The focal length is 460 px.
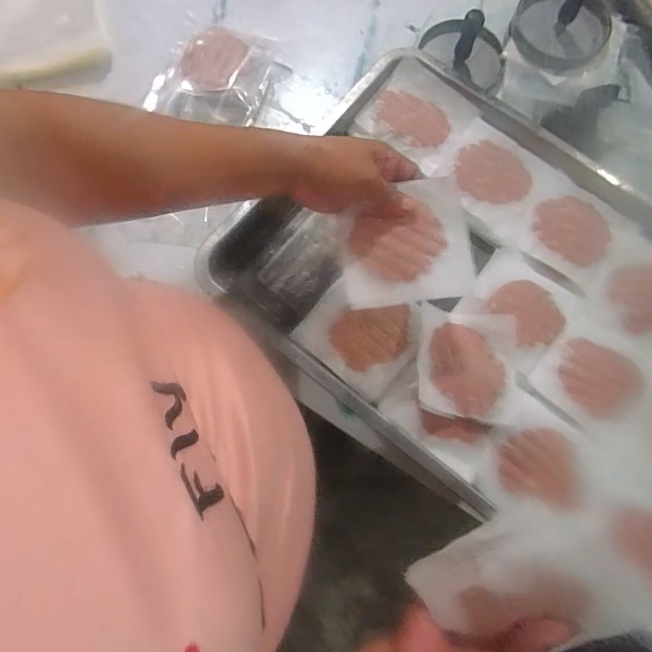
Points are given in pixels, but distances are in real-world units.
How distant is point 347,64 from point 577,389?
0.485 metres

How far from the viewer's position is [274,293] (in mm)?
504

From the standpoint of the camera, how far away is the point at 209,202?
1.227 ft

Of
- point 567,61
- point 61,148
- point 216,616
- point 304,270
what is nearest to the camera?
point 216,616

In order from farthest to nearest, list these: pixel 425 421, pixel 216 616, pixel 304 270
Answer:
pixel 304 270 → pixel 425 421 → pixel 216 616

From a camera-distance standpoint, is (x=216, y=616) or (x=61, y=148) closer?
(x=216, y=616)

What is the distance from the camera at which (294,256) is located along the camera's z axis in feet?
1.691

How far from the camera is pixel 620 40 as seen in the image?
22.42 inches

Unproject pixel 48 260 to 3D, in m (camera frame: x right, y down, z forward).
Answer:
(-0.099, -0.024, 0.164)

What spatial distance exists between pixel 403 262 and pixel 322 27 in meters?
0.407

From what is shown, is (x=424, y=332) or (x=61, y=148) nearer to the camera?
(x=61, y=148)

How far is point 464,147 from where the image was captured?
1.749 feet

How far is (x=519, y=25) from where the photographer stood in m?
0.581

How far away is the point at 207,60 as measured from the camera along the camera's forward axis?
0.540 m

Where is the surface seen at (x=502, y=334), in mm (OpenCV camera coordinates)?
(185, 9, 475)

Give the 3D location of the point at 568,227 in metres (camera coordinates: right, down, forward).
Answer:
(0.274, -0.111, 0.512)

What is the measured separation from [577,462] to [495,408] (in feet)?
0.300

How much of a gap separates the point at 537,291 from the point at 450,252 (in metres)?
0.148

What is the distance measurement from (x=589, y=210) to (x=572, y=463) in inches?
11.15

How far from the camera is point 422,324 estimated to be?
47.6 cm

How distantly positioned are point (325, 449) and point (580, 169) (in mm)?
439

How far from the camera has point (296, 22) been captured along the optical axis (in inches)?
24.24
